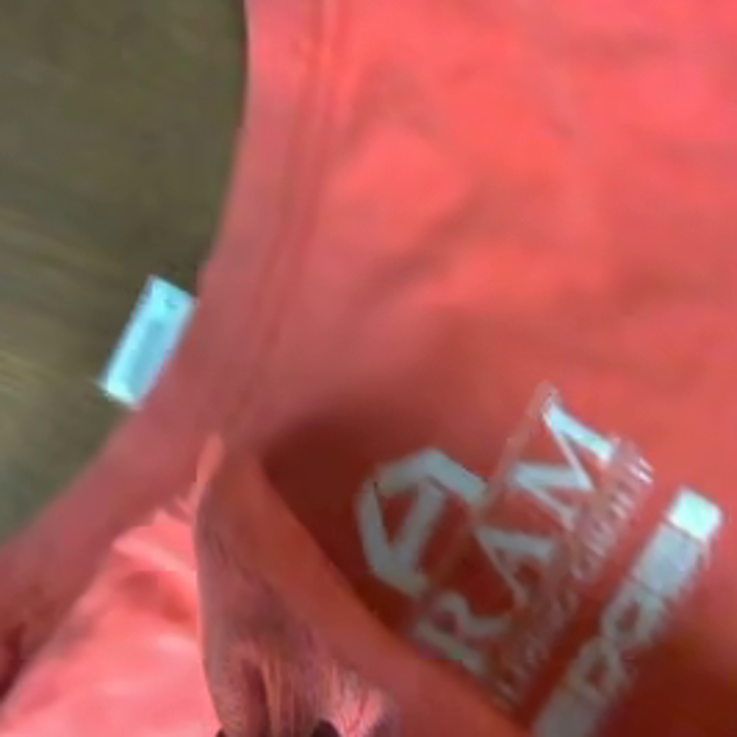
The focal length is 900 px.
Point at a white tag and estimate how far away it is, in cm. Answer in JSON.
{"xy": [164, 306], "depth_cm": 24.5}
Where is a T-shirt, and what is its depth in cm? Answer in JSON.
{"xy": [677, 350], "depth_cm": 25.3}
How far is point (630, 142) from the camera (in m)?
0.245
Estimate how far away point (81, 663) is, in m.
0.245
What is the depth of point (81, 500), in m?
0.249
